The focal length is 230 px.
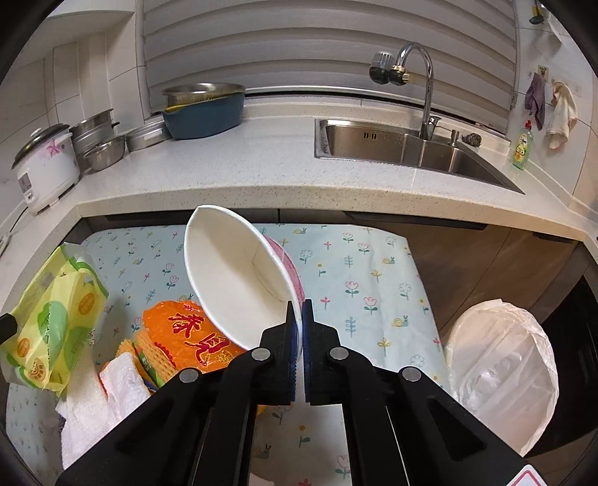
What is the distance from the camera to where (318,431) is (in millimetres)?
153

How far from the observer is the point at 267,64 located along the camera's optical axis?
645 mm

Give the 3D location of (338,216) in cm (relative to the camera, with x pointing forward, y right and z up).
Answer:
(36.5, 6.1, 5.5)

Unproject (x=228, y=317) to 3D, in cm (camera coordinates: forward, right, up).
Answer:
(12.5, -4.1, -3.8)

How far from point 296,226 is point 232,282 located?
23.7 centimetres

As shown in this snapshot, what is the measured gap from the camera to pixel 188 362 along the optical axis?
0.503 feet

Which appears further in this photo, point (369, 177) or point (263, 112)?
point (263, 112)

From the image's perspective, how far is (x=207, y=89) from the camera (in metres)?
0.594

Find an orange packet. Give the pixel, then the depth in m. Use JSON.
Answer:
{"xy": [187, 337], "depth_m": 0.172}

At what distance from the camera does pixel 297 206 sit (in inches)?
13.72

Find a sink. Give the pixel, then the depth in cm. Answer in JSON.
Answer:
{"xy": [411, 150], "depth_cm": 70.1}

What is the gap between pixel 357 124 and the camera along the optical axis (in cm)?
70.1

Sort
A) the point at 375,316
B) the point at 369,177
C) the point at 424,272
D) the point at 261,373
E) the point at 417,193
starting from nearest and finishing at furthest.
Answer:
the point at 261,373, the point at 375,316, the point at 417,193, the point at 369,177, the point at 424,272

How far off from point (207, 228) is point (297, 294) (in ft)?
0.201

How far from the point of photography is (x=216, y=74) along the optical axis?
664 millimetres

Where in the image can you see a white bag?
[505, 378]

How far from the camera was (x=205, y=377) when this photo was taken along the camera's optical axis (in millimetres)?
67

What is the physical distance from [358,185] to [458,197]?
0.590 ft

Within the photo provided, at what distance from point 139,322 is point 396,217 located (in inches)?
15.83

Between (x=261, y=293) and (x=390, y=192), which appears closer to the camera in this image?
(x=261, y=293)
